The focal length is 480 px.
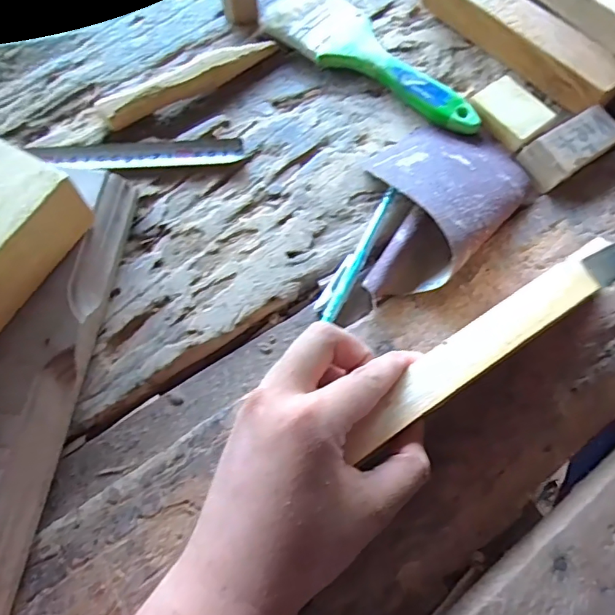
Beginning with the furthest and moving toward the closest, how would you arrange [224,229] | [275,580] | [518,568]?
1. [224,229]
2. [518,568]
3. [275,580]

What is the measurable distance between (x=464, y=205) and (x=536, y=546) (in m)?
0.195

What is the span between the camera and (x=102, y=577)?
24.3 centimetres

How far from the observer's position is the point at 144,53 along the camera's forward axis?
38.6cm

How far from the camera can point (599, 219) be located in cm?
32.7

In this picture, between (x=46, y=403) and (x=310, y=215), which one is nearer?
(x=46, y=403)

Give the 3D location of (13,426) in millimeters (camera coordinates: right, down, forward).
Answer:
(-154, 63, 251)

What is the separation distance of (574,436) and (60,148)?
39.2cm

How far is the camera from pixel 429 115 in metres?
0.356

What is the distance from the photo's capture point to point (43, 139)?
0.352 m

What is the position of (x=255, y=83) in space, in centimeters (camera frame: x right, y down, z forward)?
(-4.3, -18.2, 38.8)

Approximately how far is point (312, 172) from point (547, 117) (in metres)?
0.173

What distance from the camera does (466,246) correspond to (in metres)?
0.289

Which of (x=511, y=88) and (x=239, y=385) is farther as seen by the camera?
(x=511, y=88)

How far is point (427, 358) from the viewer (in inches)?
9.83

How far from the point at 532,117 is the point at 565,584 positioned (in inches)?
11.57

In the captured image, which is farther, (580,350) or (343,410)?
(580,350)

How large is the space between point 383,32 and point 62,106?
267 mm

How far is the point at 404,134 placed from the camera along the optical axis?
1.170 ft

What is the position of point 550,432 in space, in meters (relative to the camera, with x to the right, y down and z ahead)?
(0.141, 0.072, 0.278)

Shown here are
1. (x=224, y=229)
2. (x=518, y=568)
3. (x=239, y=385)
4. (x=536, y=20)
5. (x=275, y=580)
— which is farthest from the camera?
(x=536, y=20)

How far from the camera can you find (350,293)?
31.0 cm

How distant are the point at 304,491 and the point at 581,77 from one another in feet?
1.134
